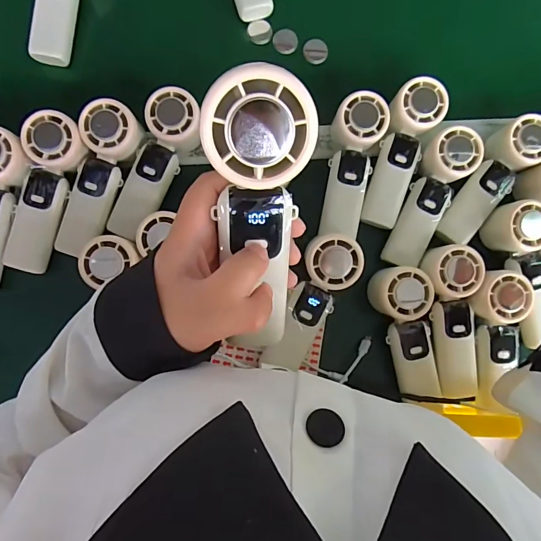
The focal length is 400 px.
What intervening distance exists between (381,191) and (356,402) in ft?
1.001

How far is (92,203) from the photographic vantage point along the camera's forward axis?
0.427m

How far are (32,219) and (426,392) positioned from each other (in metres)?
0.456

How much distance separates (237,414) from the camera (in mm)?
180

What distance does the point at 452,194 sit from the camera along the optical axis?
460 mm

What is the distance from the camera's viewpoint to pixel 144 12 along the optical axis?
2.112 ft

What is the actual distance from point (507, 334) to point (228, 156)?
0.394m

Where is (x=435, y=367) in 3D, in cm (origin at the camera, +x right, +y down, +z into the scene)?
(18.1, 10.7, 43.9)

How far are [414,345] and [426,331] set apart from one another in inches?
0.84

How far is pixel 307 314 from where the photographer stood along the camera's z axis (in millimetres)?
415

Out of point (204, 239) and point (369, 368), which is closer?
point (204, 239)

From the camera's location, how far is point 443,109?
1.433 feet

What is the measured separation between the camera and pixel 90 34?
497 millimetres

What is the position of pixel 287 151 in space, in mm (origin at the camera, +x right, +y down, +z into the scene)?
(8, -57, 193)

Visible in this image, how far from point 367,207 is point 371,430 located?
30.9 centimetres

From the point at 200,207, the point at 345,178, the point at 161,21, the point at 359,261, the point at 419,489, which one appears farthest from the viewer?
the point at 161,21

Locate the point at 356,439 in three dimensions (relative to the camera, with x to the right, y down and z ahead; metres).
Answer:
(0.042, 0.083, 0.196)

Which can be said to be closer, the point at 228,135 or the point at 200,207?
the point at 228,135

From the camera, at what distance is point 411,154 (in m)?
0.448

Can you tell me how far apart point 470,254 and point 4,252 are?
1.610ft

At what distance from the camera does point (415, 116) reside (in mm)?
438

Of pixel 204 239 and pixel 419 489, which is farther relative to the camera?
pixel 204 239

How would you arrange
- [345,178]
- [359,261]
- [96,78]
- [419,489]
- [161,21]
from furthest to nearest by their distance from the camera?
[161,21] > [96,78] > [345,178] > [359,261] > [419,489]
